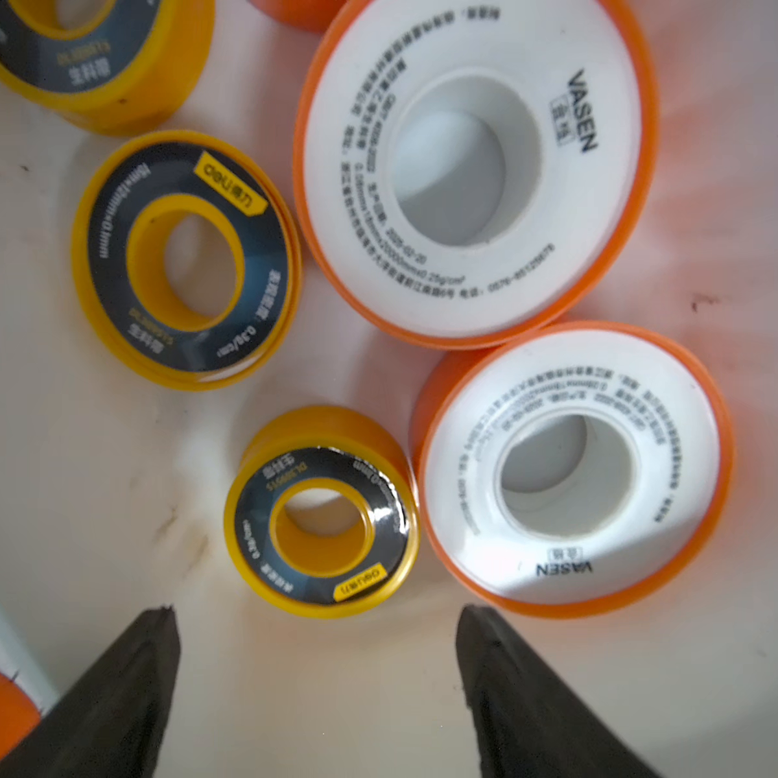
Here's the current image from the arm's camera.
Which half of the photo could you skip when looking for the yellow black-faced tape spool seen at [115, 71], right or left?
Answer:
right
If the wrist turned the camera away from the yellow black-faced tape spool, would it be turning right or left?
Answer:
right
